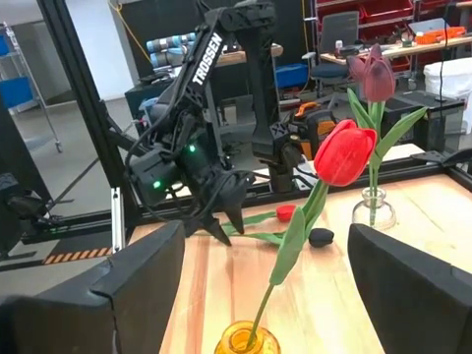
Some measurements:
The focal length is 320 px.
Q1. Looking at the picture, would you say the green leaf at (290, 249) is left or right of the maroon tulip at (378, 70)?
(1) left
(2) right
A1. 1

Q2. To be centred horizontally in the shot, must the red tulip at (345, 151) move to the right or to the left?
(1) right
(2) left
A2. 2

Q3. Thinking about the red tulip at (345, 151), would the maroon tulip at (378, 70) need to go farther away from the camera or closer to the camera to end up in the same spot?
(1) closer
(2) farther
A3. 1

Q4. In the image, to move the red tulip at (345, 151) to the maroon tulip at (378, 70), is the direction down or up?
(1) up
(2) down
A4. 1

